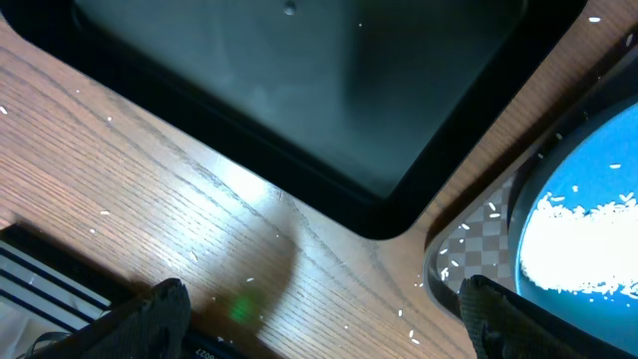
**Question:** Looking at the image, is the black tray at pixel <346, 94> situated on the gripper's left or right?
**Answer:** Right for the black tray at pixel <346, 94>.

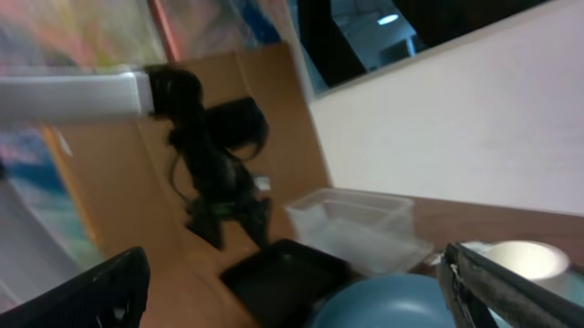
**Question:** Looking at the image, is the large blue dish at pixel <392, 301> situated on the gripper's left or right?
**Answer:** Right for the large blue dish at pixel <392, 301>.

